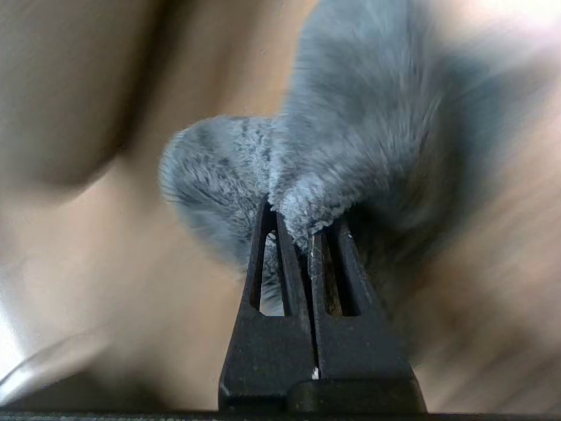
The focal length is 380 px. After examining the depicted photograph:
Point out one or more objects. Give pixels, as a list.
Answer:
- cloth (347, 129)

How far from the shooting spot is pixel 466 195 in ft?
0.47

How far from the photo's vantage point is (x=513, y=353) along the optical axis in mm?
147

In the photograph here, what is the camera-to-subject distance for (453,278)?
0.16 meters

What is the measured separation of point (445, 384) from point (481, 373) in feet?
0.06

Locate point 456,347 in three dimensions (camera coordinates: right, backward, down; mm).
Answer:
(75, -162, 59)

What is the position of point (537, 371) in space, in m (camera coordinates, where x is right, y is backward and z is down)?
(0.097, -0.142, 0.061)

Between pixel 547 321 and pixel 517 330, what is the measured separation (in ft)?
0.04

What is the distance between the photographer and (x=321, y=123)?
122 mm

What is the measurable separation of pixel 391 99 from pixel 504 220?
0.208ft

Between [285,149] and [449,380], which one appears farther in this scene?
[449,380]

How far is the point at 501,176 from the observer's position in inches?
5.46

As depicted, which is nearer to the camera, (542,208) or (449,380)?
(542,208)

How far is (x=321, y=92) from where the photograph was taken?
0.12 m

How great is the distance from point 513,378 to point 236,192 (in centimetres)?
13.1

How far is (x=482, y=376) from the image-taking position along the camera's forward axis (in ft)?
0.51

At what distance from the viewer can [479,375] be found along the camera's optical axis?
0.16 metres
